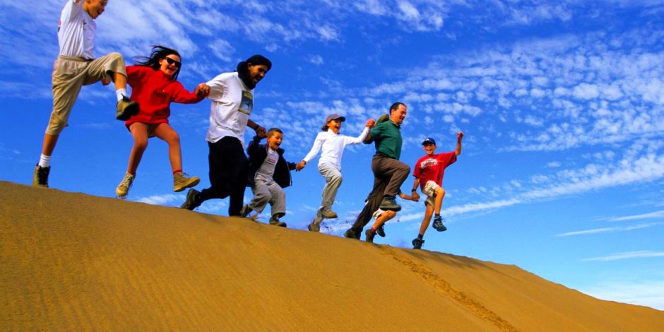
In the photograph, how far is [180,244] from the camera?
407 centimetres

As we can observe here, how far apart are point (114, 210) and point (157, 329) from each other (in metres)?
1.56

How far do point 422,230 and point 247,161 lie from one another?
353 cm

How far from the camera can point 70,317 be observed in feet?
9.47

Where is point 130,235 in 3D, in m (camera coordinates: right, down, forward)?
(-1.50, 0.52, 3.91)

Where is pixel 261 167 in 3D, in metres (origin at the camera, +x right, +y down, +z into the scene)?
(-0.90, 0.02, 6.72)

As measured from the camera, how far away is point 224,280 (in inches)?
150

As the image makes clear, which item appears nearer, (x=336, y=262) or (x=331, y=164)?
(x=336, y=262)

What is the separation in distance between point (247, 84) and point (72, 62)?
1.60m

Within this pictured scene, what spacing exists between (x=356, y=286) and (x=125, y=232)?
1.97 metres

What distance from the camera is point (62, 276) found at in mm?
3180

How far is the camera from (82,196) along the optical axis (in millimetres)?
4332

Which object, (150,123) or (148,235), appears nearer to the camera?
(148,235)

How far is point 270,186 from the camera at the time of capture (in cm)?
673

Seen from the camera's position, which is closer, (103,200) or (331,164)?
(103,200)

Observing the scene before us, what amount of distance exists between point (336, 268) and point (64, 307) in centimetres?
245

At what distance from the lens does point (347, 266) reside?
199 inches

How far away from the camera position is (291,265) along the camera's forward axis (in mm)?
4492

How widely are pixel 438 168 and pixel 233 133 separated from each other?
3.85m

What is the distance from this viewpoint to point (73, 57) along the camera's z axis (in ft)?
16.0

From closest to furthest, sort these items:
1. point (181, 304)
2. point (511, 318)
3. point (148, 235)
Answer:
point (181, 304) → point (148, 235) → point (511, 318)

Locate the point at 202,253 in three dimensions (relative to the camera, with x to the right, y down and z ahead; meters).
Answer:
(-1.00, 0.67, 4.07)

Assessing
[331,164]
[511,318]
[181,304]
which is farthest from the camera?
[331,164]
